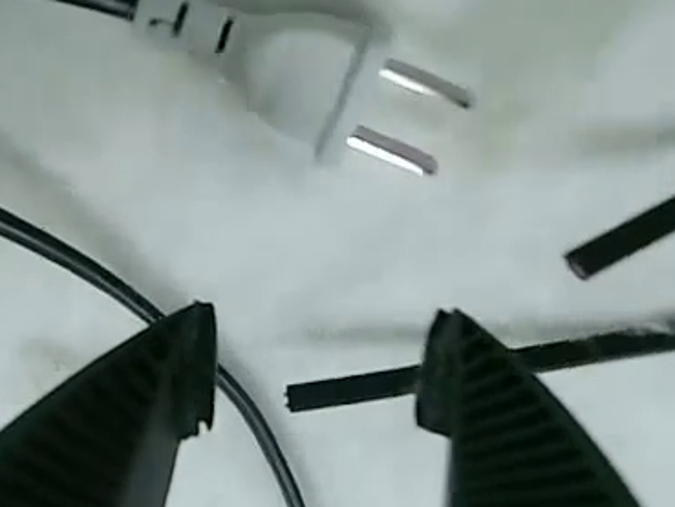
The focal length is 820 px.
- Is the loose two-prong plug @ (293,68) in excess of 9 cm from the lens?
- yes
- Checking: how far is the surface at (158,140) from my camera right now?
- 14.2 cm
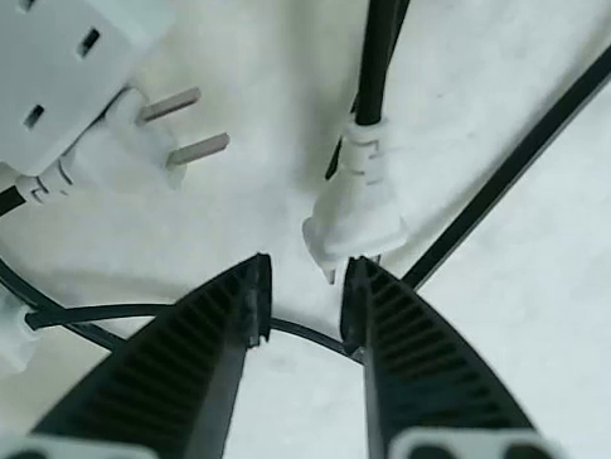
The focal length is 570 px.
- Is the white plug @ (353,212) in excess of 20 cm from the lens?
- no
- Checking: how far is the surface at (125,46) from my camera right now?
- 10.3 cm
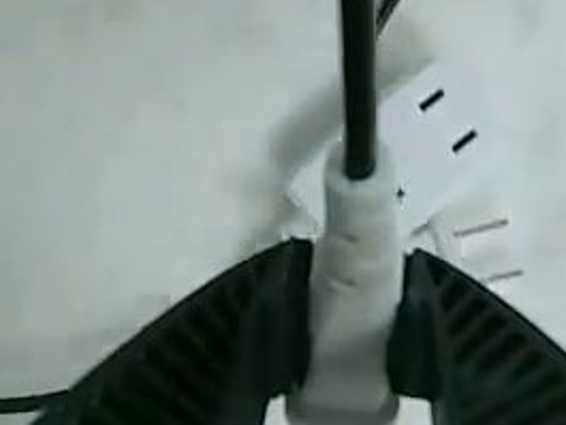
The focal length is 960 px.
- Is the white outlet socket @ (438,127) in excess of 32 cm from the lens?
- no
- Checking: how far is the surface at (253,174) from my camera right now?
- 23.8 cm
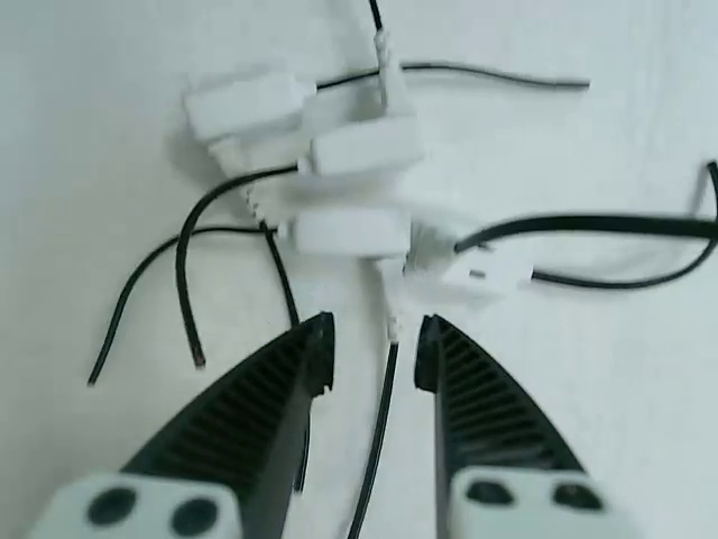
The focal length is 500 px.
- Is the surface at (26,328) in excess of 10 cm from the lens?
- yes
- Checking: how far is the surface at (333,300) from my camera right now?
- 23.6 cm
